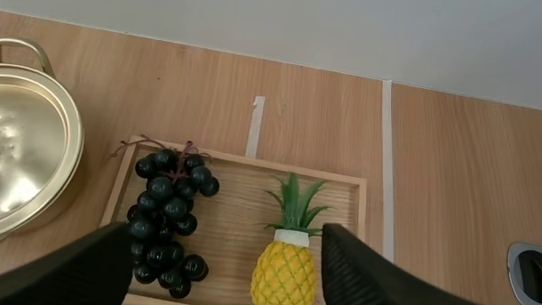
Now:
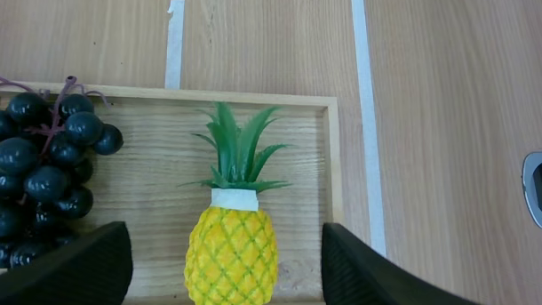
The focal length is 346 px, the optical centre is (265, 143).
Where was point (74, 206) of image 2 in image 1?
[186, 227]
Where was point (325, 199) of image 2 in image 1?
hidden
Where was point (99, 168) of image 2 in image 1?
[196, 205]
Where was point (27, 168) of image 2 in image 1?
[166, 197]
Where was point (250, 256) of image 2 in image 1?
[300, 277]
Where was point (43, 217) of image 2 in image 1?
[164, 231]
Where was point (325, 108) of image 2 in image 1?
[357, 185]
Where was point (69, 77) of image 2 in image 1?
[189, 141]
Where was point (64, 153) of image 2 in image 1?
[185, 191]
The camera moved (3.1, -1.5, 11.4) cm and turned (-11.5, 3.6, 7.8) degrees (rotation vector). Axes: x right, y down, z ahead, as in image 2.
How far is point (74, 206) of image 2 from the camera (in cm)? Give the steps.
Match in image 1: (186, 227)
Lens distortion: small
Corrected for the turn = (186, 227) rotated by (11.5, -3.6, -7.8) degrees = (173, 168)
Shift in x = 173 - 74 = 99 px
Pixels from centre = 173 - 265 = -92 px
Depth = (focal length · move right - pixels from centre · move ahead) / shift = (346 · 3.1 - (-92) · 11.4) / 99 = (1072.6 - (-1048.8)) / 99 = 2121.4 / 99 = 21.4 cm
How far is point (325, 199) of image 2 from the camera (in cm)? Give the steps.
Match in image 1: hidden, so can't triangulate
Depth ≈ 26.4 cm
